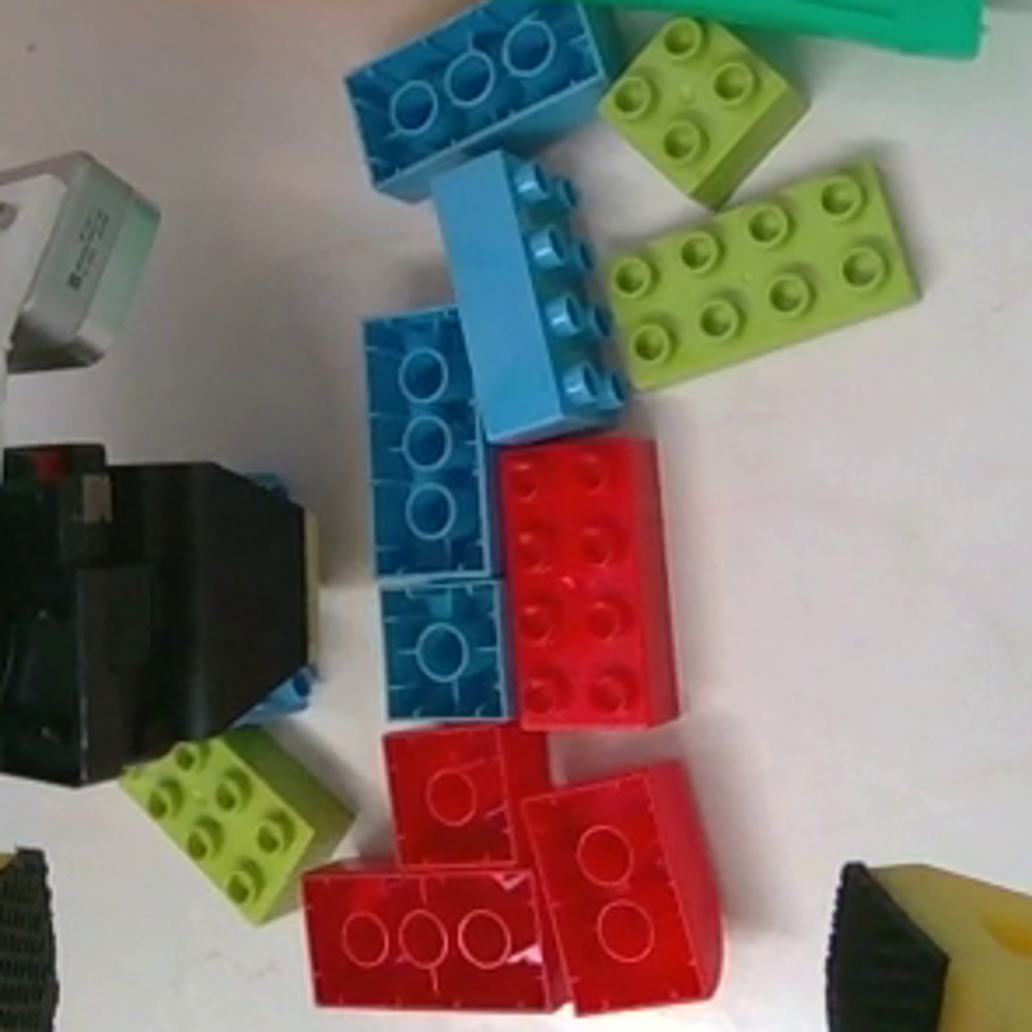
Quick one: depth of the light blue rectangular plastic brick near (425, 432)?
a) 32.7 cm
b) 100.9 cm
c) 57.4 cm
d) 177.4 cm
a
How wide is the lime green brick near (799, 264) where the fingers would close on it?
a) 6.2 cm
b) 12.1 cm
c) 3.2 cm
d) 1.6 cm
c
Where along the depth axis is the lime green brick near (799, 264), counting from the camera?
a) 17.8 cm
b) 29.4 cm
c) 6.6 cm
d) 10.8 cm
b
Sanity check: how long is the lime green brick near (799, 264) really?
a) 12.2 cm
b) 6.4 cm
b
